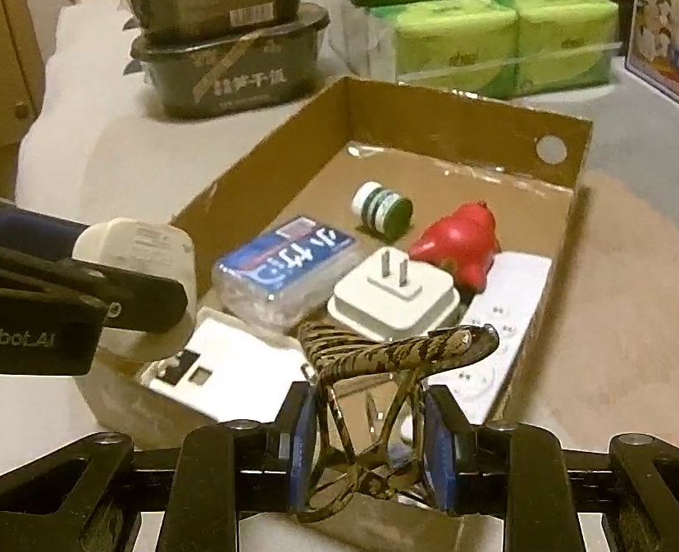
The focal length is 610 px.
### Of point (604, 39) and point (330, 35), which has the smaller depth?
point (604, 39)

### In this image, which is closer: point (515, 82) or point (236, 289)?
point (236, 289)

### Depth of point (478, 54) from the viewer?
0.550 m

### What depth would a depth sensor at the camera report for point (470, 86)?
0.570 m

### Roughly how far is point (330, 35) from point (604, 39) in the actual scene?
0.331 m

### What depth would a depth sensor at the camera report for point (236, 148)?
0.555 m

